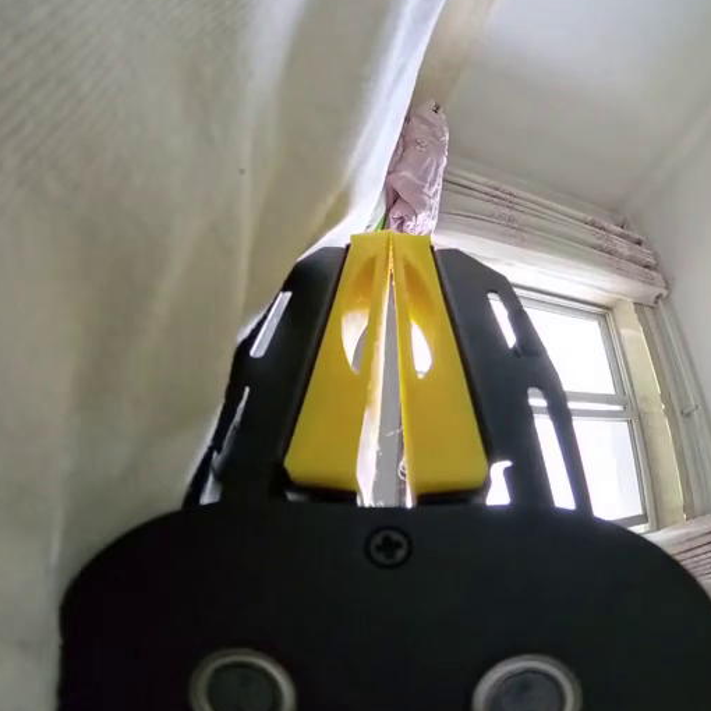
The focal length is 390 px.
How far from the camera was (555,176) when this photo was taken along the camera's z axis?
321.7 centimetres

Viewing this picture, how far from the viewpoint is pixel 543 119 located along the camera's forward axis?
266.7cm

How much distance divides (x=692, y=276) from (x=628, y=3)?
2541 millimetres

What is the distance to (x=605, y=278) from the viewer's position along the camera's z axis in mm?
2962

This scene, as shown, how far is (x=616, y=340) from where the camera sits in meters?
3.52

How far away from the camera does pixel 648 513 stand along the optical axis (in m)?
2.98

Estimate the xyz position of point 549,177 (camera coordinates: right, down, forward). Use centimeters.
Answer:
(190.6, -166.3, 325.3)

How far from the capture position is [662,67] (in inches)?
78.18

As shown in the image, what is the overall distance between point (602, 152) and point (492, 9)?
1867 mm

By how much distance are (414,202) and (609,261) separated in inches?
94.43

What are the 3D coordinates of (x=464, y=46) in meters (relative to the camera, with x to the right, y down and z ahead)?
(0.752, -2.126, 2.105)

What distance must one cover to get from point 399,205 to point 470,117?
5.760 feet

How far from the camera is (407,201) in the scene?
169.8cm

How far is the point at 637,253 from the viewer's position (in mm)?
3171

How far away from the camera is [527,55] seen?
2.14m

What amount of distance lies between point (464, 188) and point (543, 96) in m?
1.04

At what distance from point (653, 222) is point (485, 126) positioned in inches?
86.16

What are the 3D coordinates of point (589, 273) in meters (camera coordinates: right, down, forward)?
(1.984, -0.613, 2.930)
